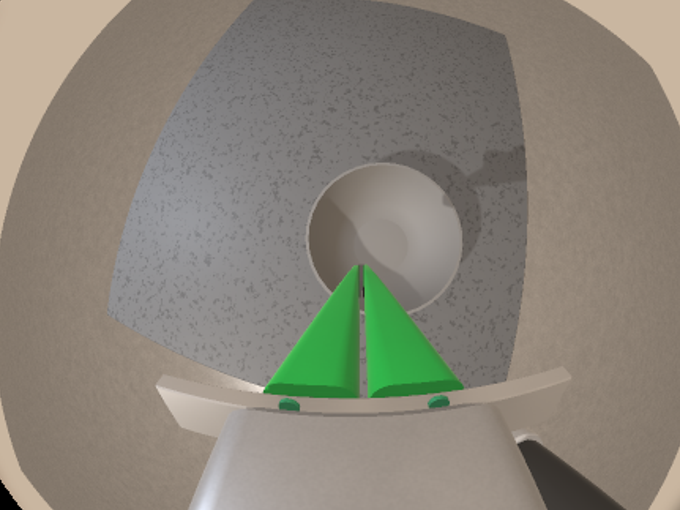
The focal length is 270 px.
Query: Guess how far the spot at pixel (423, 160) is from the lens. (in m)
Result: 0.322 meters
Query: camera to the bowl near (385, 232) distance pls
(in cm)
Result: 30.6 centimeters
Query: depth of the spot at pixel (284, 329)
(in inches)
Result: 11.8 inches
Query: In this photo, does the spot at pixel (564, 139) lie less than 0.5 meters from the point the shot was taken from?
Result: nope
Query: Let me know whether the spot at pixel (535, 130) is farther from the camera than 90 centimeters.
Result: yep
